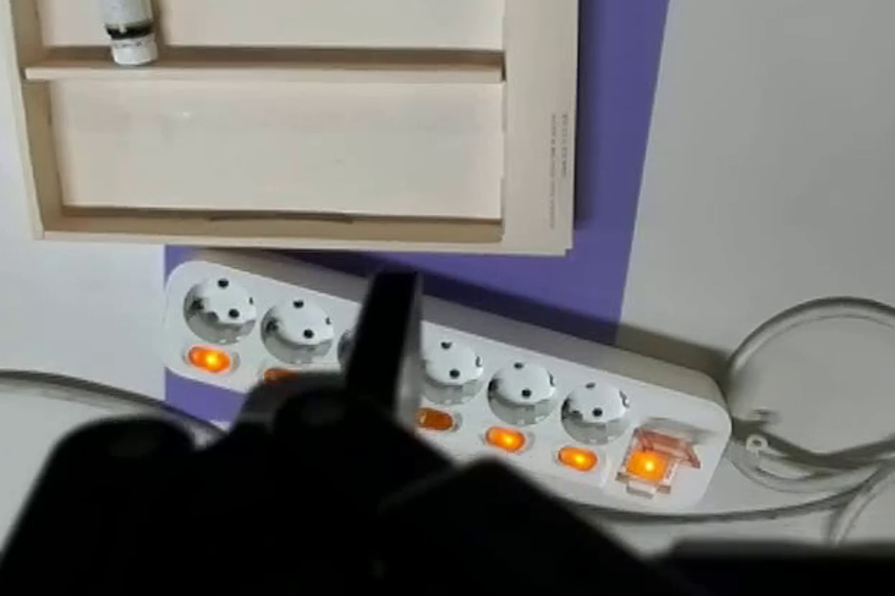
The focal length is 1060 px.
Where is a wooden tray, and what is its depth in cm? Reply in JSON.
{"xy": [342, 120], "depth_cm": 55.8}
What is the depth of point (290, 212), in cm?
57.7
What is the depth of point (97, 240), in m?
0.566
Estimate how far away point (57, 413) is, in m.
0.623
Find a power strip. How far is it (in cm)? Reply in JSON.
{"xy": [605, 419], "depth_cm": 59.2}
